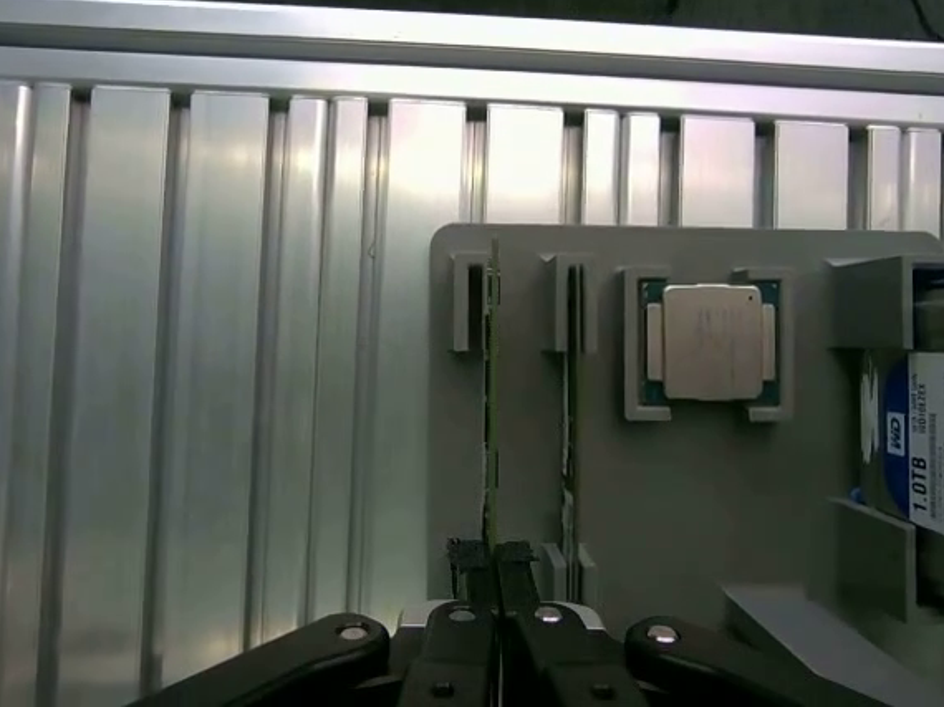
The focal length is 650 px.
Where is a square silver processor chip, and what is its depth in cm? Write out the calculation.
Location: (712, 322)
Edge pixels: (712, 285), (712, 399)
Span in the image = 399 - 285 = 114 px
Physical span ≈ 4.2 cm
Depth = focal length * physical span / span in the image = 650 * 4.2 / 114 = 23.9 cm
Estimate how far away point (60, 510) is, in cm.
25.4
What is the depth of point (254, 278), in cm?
26.0
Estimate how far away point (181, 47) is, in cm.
26.5
